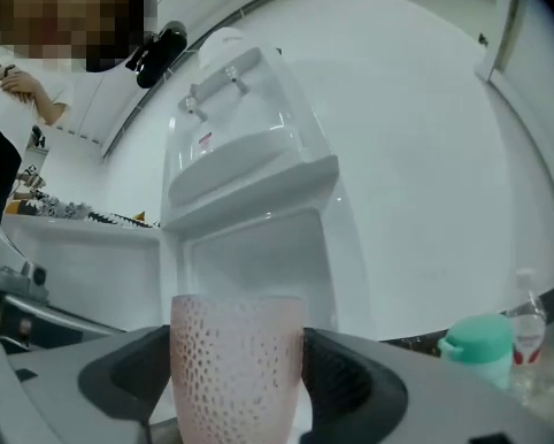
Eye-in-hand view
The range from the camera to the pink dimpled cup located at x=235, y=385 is 52 millimetres.
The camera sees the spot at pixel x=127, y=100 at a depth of 1587 millimetres.
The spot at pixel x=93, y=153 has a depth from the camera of 1841 millimetres.
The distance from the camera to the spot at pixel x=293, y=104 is 215 millimetres.
